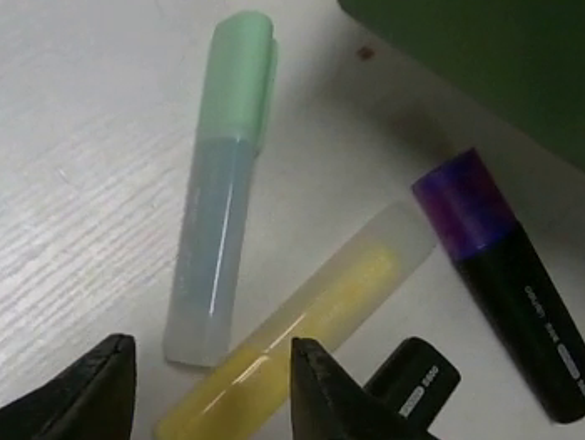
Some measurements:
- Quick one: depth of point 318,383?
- 114 mm
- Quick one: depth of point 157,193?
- 222 mm
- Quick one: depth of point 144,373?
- 210 mm
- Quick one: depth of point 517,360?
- 249 mm
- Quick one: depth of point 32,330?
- 202 mm
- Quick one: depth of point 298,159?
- 238 mm
